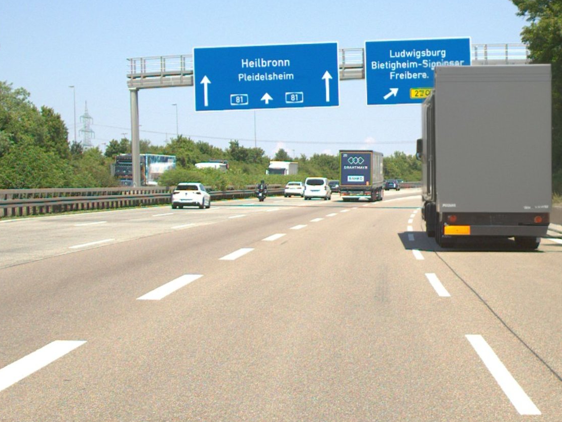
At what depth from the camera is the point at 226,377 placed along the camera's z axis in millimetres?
13866

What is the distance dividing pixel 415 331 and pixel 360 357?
2.65 m

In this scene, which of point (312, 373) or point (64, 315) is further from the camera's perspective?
point (64, 315)

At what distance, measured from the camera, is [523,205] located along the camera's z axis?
38.2 meters

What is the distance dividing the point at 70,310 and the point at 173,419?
9.14 metres

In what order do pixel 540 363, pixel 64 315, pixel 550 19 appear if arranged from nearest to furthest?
pixel 540 363 → pixel 64 315 → pixel 550 19

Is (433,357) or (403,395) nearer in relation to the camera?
(403,395)

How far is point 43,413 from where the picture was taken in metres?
11.5

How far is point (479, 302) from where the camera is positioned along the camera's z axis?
2238 centimetres

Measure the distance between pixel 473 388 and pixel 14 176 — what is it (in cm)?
6836

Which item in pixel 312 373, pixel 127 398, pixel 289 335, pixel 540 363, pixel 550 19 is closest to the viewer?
pixel 127 398

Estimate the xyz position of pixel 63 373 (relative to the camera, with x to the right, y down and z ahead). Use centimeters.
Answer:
(-177, 131, 1419)

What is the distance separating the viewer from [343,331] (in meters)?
18.0

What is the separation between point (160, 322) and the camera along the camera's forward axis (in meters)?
19.1

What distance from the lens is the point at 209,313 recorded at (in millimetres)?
20135

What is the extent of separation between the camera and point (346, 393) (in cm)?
1286

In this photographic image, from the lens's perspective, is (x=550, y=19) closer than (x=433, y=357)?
No

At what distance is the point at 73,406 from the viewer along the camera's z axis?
39.5ft

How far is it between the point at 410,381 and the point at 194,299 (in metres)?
9.25

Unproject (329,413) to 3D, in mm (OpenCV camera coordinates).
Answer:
(331, 1384, 11985)

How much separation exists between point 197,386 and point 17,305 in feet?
26.7

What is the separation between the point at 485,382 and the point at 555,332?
4738 millimetres

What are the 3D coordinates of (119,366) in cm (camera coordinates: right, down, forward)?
(-136, 130, 1466)
